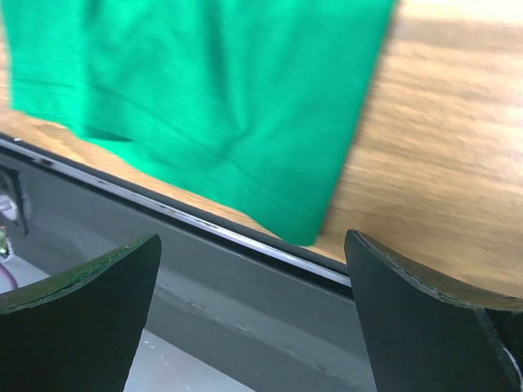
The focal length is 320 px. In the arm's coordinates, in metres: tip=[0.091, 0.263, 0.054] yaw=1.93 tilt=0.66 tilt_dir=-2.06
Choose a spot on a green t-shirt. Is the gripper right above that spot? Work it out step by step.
Green t-shirt: pixel (230, 98)
Spot straight below the gripper: (279, 214)
Offset right in the image ≈ -0.026 m
Offset up in the image ≈ 0.060 m
Image right, in the arm's axes = (cos(yaw), sin(yaw)) = (cos(1.93), sin(1.93)) = (-0.352, 0.936)
Image up, in the arm's axes = (-sin(yaw), cos(yaw)) = (-0.936, -0.352)
Move = offset right × image right + offset up × image up = -0.026 × (-0.352, 0.936) + 0.060 × (-0.936, -0.352) = (-0.047, -0.045) m
Goal = tip + move = (0.091, 0.263) + (-0.047, -0.045) = (0.044, 0.218) m
Length of the move = √((-0.047)² + (-0.045)²) = 0.065 m
Lined up (within 0.02 m)? 0.065 ≥ 0.02, so no
